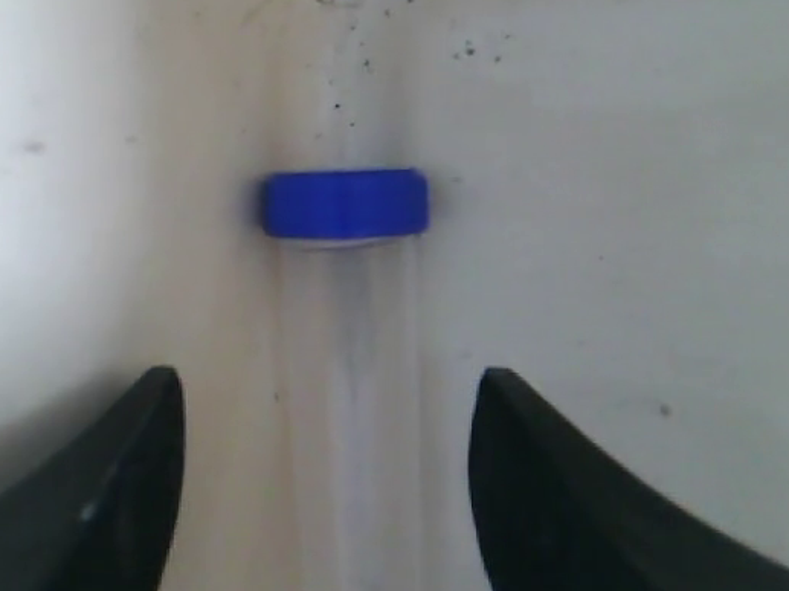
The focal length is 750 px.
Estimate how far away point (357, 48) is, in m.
0.151
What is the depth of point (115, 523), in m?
0.086
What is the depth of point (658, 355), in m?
0.144
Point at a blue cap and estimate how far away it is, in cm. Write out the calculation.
Position in the image: (377, 202)
Endpoints: (263, 205), (428, 205)
Size in the image = 428 - 263 = 165 px
Physical size ≈ 3.1 cm
Distance from the camera = focal length * physical size / size in the image = 750 * 3.1 / 165 = 14.1 cm
